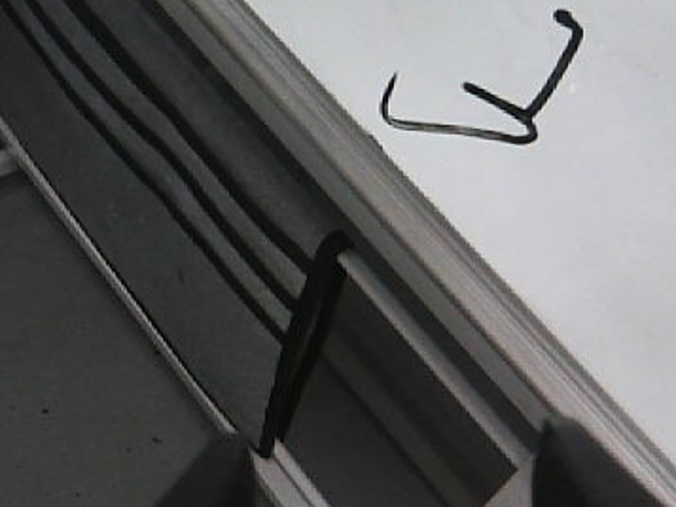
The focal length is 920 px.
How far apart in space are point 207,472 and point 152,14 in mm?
456

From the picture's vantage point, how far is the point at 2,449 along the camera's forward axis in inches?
43.23

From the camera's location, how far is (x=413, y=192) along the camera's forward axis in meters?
0.35

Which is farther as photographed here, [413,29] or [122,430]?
[122,430]

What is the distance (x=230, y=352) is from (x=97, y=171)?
0.534 ft

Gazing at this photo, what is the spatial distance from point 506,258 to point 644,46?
8.7 centimetres

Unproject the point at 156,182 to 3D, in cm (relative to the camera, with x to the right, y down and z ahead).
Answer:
(-11.5, -4.5, 59.6)

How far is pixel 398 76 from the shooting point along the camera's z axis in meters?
0.35

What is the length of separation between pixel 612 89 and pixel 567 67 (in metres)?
0.02

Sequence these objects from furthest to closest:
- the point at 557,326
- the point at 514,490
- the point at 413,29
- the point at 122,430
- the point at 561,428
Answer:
the point at 122,430 → the point at 514,490 → the point at 413,29 → the point at 557,326 → the point at 561,428

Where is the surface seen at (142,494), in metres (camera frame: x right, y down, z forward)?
(-0.223, 0.278, 1.095)

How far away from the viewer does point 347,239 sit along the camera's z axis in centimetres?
47.0

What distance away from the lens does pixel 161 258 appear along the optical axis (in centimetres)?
65.0

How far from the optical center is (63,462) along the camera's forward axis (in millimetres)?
1101

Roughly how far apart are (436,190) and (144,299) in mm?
430

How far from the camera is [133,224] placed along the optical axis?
0.67 m

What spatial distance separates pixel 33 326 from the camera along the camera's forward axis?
1.19 meters

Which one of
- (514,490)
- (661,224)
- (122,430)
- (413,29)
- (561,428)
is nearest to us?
(561,428)

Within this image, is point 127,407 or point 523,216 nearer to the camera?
point 523,216

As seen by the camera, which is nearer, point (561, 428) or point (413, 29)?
point (561, 428)

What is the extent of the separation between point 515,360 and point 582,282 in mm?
37

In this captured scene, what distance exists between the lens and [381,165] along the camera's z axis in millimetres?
359

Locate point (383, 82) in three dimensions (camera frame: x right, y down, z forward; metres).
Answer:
(0.018, -0.066, 0.355)
